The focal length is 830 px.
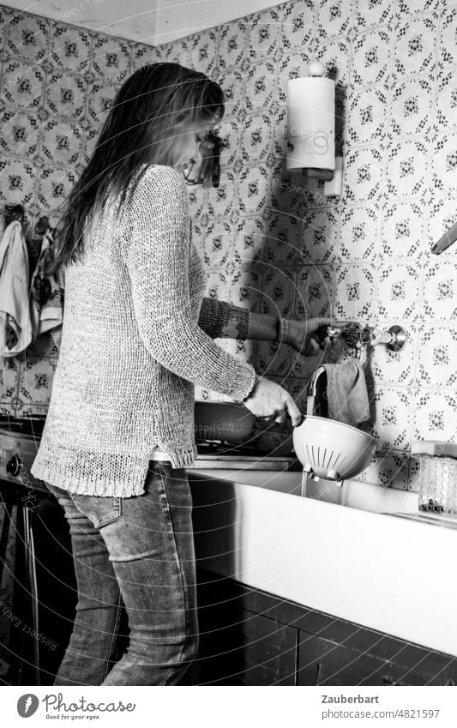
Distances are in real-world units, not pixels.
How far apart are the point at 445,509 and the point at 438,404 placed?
20 cm

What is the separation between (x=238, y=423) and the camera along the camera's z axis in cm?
148

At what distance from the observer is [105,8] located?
1834mm

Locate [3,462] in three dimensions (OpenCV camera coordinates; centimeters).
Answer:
(-42, 18, 154)

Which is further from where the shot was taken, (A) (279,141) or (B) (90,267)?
(A) (279,141)

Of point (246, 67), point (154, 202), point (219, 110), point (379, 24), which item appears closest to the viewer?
point (154, 202)

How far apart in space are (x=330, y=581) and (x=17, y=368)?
3.48 ft

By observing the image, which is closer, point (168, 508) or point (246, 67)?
point (168, 508)

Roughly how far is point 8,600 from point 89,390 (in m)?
0.91

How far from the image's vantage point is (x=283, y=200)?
5.19 feet

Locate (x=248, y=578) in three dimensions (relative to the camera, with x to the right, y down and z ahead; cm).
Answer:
(3, 28, 109)

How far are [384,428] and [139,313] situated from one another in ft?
1.95

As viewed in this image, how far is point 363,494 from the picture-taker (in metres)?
1.38

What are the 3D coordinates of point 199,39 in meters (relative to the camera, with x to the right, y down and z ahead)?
(-0.06, -0.70, 1.78)

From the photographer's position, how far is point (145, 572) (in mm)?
944

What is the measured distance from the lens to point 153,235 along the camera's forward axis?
35.8 inches

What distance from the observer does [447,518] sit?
1104 millimetres

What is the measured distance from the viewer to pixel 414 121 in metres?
1.32

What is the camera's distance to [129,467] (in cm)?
94

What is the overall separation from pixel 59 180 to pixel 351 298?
79 centimetres

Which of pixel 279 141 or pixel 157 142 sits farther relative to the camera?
pixel 279 141

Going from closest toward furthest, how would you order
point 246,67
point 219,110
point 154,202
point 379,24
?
point 154,202 < point 219,110 < point 379,24 < point 246,67

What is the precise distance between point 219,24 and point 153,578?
121 cm
